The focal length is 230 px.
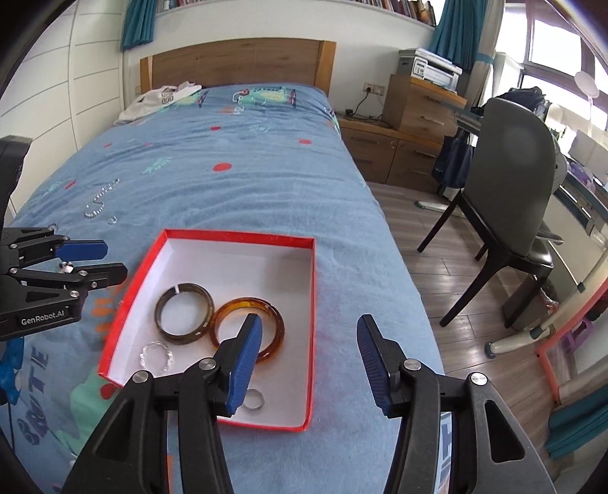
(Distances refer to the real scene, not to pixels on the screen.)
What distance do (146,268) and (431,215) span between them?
1.588 meters

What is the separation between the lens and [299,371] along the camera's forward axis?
0.658ft

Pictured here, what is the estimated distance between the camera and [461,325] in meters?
0.830

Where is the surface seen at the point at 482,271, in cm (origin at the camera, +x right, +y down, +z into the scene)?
(59.2, 4.1, 64.4)

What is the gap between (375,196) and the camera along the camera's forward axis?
4.836 feet

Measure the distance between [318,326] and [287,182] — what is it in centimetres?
30.2

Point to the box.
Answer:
[309,304]

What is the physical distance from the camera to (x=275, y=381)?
19.4cm

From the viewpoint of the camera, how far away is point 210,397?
62mm

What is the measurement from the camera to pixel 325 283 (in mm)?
279

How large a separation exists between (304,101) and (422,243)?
39.54 inches

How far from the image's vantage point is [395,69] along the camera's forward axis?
1290 mm

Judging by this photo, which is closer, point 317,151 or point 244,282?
point 244,282

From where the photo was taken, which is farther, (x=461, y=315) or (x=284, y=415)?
(x=461, y=315)

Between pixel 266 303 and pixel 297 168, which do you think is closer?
pixel 266 303

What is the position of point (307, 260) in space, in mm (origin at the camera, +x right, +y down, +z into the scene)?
(-3, 2, 282)

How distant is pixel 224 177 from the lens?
1.456ft

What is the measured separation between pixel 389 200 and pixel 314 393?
57.88 inches
